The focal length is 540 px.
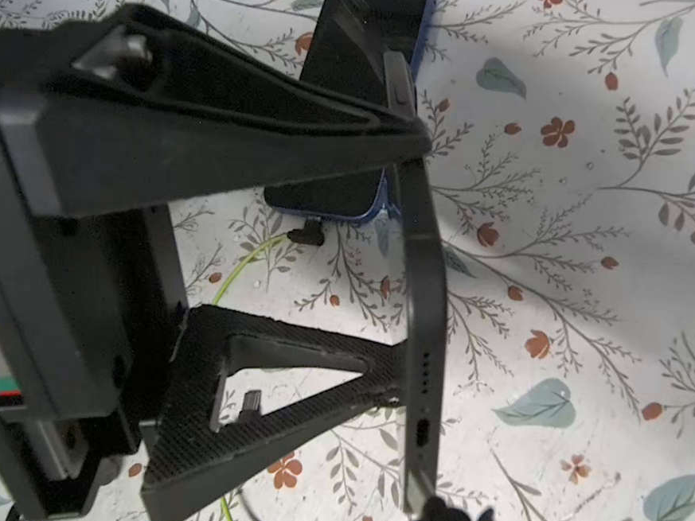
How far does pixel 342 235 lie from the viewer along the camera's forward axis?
11.21 inches

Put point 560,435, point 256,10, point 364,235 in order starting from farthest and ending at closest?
point 256,10 → point 364,235 → point 560,435

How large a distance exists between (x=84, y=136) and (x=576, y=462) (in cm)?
19.5

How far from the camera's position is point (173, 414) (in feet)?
0.52

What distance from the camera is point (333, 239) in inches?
11.27

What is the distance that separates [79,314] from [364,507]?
163 mm

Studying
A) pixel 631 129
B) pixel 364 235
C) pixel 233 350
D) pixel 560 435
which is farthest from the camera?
pixel 364 235

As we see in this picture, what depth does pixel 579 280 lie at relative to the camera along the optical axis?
223 mm

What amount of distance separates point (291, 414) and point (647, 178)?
0.597 ft

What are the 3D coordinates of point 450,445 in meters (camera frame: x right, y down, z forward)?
(0.045, 0.074, 0.228)

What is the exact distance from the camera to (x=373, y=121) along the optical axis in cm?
12.2

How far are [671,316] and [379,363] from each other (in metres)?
0.13

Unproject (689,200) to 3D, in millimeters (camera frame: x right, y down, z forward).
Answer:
(151, -25, 212)

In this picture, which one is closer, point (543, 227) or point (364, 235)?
point (543, 227)

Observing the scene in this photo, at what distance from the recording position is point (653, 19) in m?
0.24

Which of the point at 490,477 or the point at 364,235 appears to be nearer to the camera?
the point at 490,477

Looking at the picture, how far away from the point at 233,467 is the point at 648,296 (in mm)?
170

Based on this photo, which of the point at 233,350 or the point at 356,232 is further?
the point at 356,232

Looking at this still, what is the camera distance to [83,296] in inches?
4.50

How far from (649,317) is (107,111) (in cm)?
20.3

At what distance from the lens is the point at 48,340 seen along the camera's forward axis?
4.31 inches

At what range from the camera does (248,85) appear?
13.0cm

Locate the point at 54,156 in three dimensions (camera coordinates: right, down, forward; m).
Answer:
(-0.043, -0.015, 0.093)
